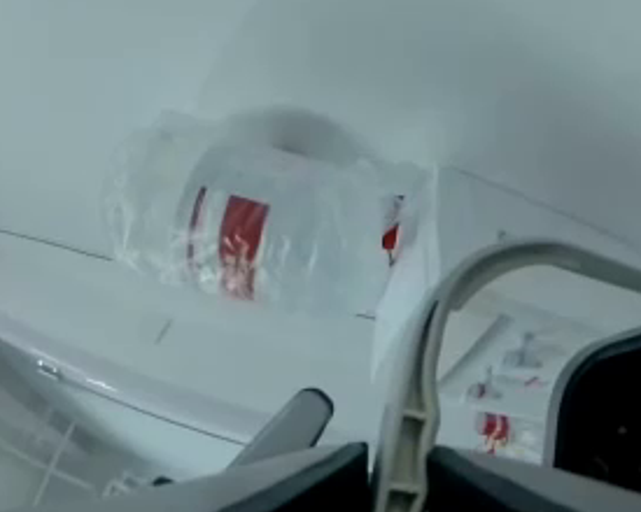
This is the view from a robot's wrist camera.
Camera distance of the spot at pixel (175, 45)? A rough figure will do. 54 centimetres.
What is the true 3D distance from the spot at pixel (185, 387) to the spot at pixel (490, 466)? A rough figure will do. 102 centimetres.
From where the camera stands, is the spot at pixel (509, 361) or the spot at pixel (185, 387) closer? The spot at pixel (509, 361).
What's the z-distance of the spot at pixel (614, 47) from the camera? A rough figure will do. 34 centimetres.
